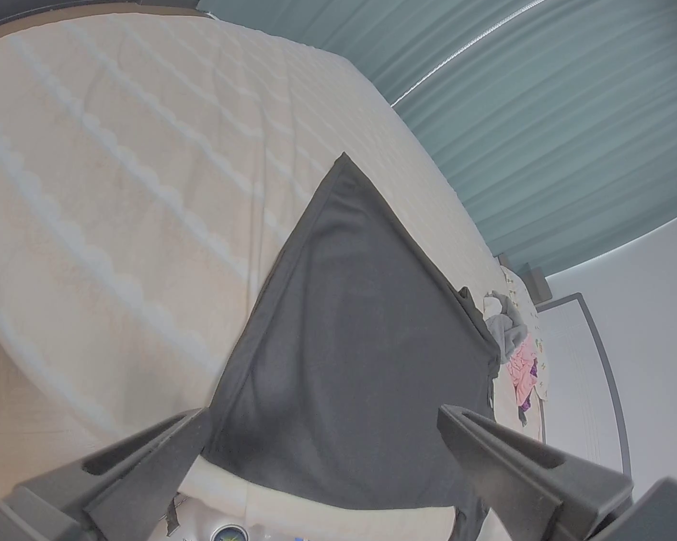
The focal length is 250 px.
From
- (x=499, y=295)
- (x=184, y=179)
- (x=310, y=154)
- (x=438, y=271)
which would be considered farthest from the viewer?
(x=499, y=295)

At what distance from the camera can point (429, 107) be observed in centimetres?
131.2

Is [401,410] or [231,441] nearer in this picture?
[231,441]

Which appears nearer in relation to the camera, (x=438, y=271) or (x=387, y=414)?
(x=387, y=414)

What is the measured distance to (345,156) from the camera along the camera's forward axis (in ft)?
1.301

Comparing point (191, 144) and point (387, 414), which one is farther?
point (387, 414)

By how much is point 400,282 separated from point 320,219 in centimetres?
16.1

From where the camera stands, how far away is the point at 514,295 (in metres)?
1.285

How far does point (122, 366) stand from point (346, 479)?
0.198 m

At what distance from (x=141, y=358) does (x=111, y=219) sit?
10.1 cm

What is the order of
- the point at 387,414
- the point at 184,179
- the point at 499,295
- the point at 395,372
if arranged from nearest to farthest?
1. the point at 184,179
2. the point at 387,414
3. the point at 395,372
4. the point at 499,295

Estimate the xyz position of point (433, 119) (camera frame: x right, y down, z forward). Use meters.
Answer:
(0.580, -0.920, 1.346)

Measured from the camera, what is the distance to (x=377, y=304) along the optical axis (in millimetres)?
308

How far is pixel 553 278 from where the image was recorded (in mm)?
1667

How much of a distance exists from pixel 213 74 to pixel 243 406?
16.46 inches

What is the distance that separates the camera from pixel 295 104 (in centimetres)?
40.6

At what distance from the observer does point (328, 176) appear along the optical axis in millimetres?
356

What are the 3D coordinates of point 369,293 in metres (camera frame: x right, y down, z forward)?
(0.039, 0.028, 0.307)

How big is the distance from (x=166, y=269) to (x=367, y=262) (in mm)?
240

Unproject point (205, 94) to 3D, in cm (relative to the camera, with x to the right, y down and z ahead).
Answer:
(-16.4, -22.8, 25.4)

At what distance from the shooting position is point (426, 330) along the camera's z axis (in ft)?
1.235

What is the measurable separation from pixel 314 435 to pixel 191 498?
10.3 cm

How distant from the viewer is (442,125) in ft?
4.432
